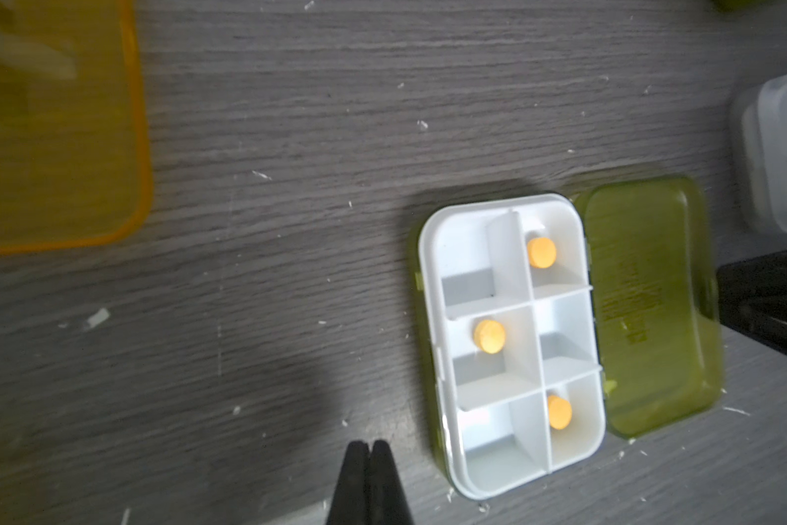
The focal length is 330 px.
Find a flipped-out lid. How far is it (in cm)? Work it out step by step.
Location: (645, 218)
Edges: (636, 181), (673, 421)
Span in the image = sqrt((673 - 636)^2 + (421 - 181)^2) = 243 px
Actual span: about 10.5 cm
Depth = focal length * actual span / span in the image = 330 * 10.5 / 243 = 14.3 cm
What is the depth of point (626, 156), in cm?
14.9
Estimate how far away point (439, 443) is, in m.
0.12
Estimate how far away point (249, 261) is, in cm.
10.5
